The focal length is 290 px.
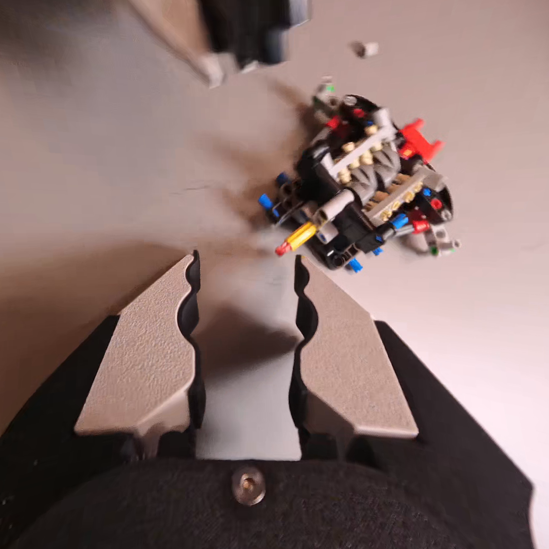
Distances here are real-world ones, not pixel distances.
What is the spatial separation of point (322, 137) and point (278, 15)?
0.11 metres

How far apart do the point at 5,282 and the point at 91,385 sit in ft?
0.38

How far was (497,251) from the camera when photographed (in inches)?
7.83

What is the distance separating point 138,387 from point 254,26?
0.299 feet

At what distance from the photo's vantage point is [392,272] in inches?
7.13

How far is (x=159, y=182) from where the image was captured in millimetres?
160

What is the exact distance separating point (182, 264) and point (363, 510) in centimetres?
9.8

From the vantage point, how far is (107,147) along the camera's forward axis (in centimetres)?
15.7

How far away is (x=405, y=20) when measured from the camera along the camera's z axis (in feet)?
0.71

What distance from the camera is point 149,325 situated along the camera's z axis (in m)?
0.09

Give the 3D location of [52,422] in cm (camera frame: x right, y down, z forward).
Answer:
(-4.8, 3.2, 5.7)

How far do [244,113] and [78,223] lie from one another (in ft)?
0.38

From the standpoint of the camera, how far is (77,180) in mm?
151

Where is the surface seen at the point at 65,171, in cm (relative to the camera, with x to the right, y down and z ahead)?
(-11.5, -5.7, 15.0)

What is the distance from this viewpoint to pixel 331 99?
0.575 ft

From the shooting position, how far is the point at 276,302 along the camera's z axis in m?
0.16

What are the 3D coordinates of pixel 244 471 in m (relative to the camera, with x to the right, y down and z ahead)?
(-0.006, 0.036, 0.051)

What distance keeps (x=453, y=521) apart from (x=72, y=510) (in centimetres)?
6.3
